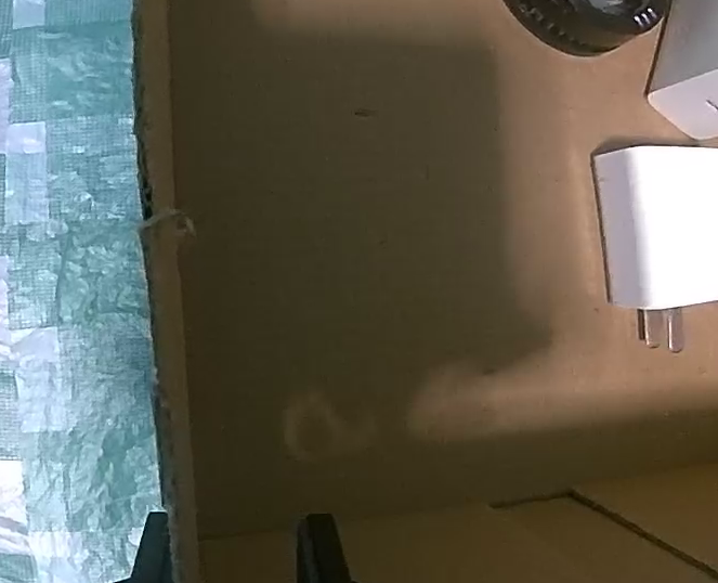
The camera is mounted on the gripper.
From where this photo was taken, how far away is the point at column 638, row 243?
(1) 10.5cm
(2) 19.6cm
(2)
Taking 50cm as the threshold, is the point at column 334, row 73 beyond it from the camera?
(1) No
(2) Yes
(1)
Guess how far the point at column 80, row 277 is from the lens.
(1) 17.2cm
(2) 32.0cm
(1)
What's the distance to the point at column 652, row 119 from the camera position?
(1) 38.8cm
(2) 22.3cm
(2)
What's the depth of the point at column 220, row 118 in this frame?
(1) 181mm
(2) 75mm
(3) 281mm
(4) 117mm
(1)
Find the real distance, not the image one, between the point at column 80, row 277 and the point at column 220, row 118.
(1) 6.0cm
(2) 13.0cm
(1)
